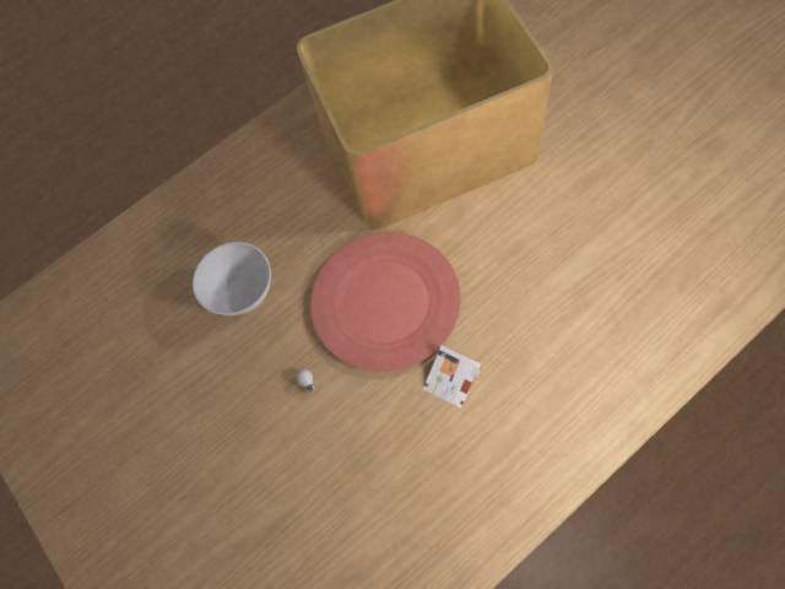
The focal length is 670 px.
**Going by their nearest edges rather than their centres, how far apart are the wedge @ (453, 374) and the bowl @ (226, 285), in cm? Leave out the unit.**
29.5

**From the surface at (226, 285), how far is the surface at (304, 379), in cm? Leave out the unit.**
23.7

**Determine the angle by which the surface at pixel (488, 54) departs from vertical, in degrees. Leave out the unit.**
0

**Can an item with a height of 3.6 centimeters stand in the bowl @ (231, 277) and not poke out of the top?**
Yep.

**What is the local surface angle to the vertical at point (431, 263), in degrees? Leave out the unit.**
80

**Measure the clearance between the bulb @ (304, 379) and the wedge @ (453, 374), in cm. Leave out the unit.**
17.1

